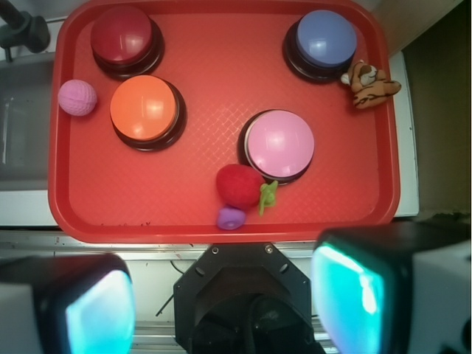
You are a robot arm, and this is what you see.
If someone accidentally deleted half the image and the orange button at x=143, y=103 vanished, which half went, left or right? left
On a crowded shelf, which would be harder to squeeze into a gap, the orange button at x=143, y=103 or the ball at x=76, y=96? the orange button
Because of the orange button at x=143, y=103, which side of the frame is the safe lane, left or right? right
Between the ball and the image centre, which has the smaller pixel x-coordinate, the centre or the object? the object
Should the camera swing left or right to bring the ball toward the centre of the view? left
